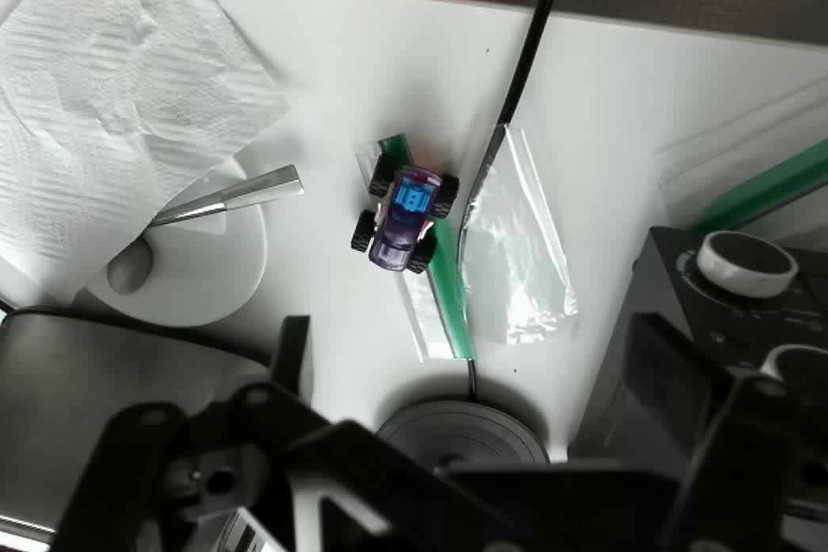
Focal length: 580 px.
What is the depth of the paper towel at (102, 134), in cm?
36.8
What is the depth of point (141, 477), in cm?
9.2
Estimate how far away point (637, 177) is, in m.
0.349
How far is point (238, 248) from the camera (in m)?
0.418
